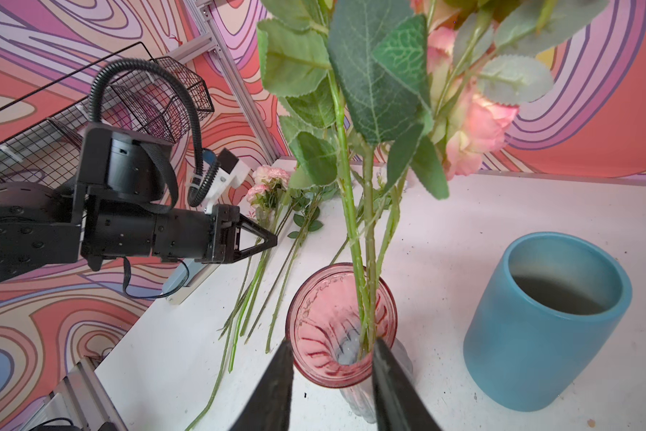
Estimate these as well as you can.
Trimming the picture from its right side, which would disappear sooner: the vase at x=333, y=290 or the teal cup? Answer: the teal cup
Suppose a calibration error shifted a marker from the teal cup to the vase. In which direction is the shift, left or right? Answer: left
